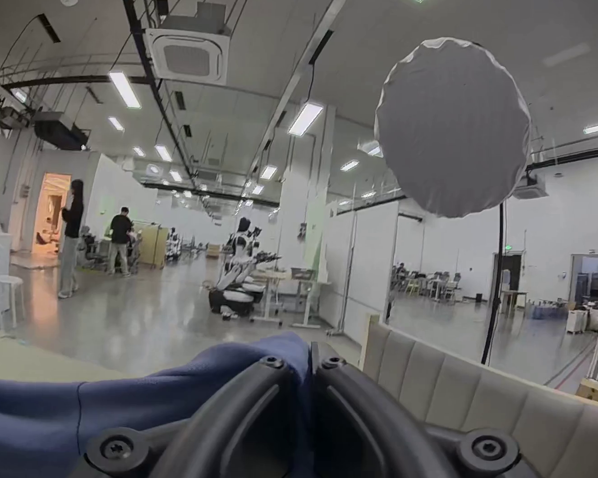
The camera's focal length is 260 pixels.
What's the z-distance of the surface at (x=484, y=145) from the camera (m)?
Around 0.819 metres.
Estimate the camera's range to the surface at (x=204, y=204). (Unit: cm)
About 788.8 centimetres.
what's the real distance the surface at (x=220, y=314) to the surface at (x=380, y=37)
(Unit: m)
Looks like 5.790 metres.
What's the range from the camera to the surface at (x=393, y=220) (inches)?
The camera is 104.7 inches from the surface at (x=393, y=220).
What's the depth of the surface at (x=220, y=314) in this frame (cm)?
That's 386.8 centimetres.
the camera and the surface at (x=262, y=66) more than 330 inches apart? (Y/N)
N
